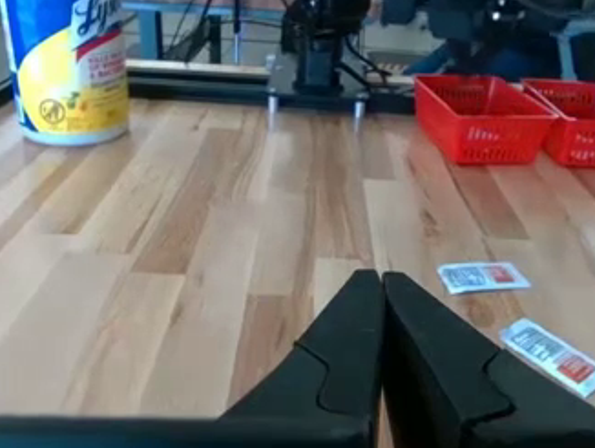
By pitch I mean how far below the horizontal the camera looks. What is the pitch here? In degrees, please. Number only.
30
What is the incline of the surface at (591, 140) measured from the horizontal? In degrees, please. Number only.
84
